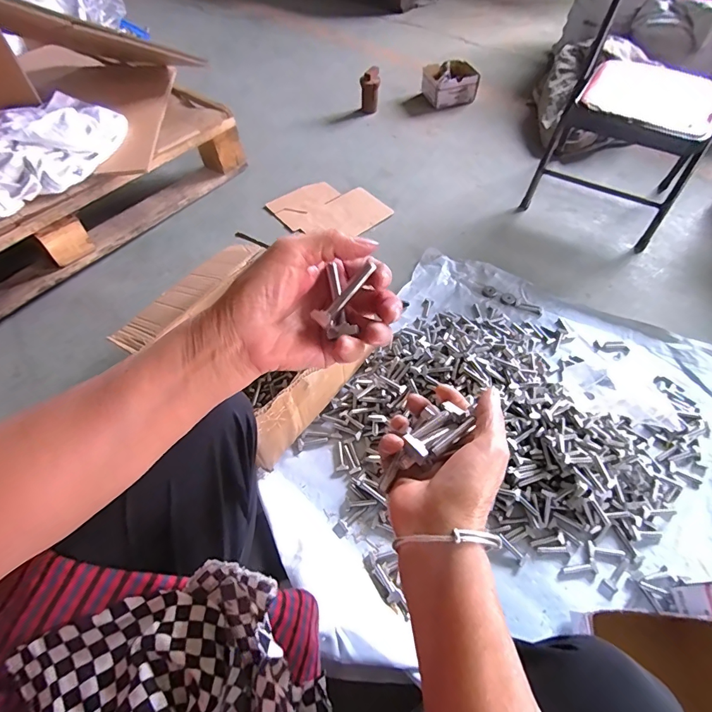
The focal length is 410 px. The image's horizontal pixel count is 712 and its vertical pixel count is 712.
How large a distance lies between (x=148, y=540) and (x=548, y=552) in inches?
23.55

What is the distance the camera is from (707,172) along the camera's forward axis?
1230 millimetres

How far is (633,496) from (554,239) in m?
0.671

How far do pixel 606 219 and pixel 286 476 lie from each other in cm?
105.3

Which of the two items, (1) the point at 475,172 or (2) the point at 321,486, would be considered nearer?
(2) the point at 321,486

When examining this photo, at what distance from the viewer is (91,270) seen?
1.034 meters

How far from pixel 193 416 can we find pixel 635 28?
191.7 centimetres

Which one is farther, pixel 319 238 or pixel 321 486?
pixel 321 486

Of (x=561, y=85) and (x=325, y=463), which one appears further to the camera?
(x=561, y=85)

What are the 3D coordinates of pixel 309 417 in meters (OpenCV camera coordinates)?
(-0.082, 0.108, 0.734)

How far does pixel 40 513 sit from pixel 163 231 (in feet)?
3.459

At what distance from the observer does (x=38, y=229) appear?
2.950 ft

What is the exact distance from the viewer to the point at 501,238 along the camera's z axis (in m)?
1.091

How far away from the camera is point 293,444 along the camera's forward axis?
75.3 centimetres

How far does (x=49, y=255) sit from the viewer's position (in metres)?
0.964

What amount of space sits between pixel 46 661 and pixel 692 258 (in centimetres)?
135.0

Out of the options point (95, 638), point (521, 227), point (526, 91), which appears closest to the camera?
point (95, 638)

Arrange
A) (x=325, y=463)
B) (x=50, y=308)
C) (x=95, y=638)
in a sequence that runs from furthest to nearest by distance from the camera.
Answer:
(x=50, y=308) > (x=325, y=463) > (x=95, y=638)

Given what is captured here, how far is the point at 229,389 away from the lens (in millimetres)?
269

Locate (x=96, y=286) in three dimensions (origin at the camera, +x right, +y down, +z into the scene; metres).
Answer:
(-0.658, -0.176, 1.049)

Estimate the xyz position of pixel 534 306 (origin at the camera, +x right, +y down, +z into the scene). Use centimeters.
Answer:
(40.3, -11.0, 93.2)

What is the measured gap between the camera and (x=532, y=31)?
1.816 metres

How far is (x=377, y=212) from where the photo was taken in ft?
3.670
